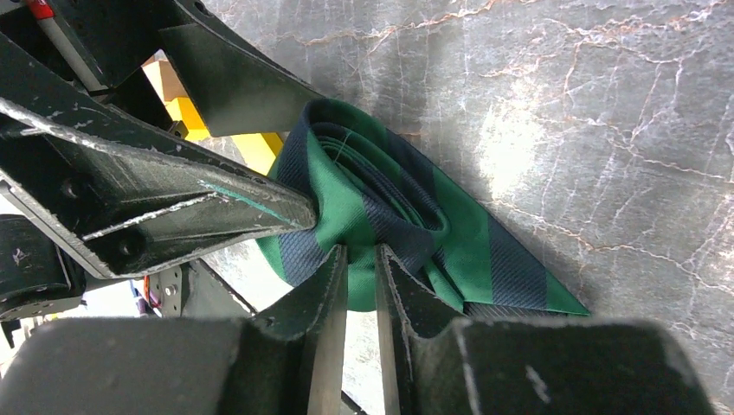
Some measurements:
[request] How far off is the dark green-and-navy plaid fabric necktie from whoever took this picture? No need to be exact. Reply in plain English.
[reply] Looking through the camera, the dark green-and-navy plaid fabric necktie is about 150 mm away.
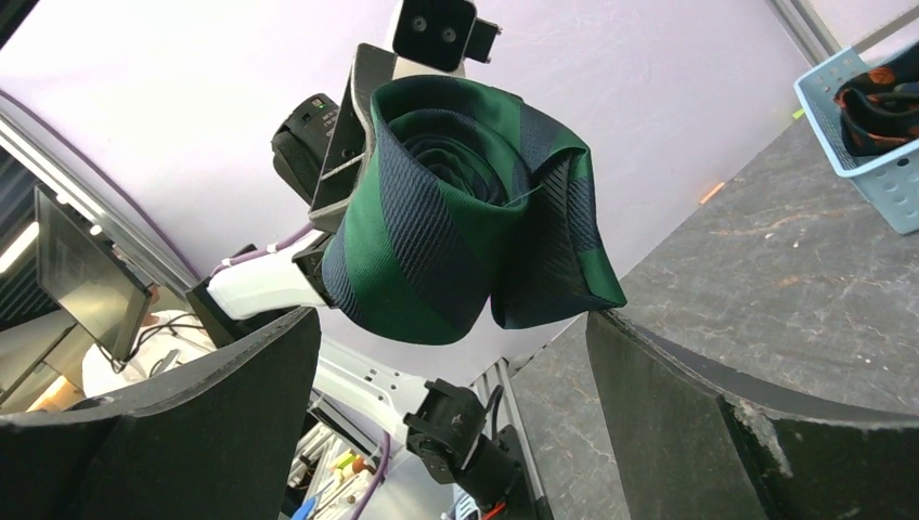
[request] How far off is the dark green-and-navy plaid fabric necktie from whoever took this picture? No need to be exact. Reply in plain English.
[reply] Looking through the camera, the dark green-and-navy plaid fabric necktie is about 128 mm away.
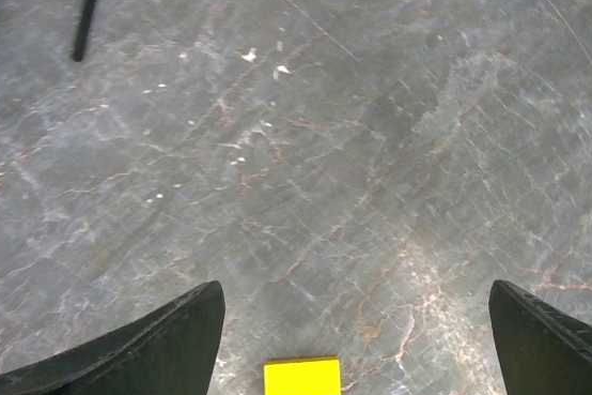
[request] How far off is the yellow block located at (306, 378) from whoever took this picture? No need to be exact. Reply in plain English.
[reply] Looking through the camera, the yellow block located at (306, 378) is about 310 mm away.
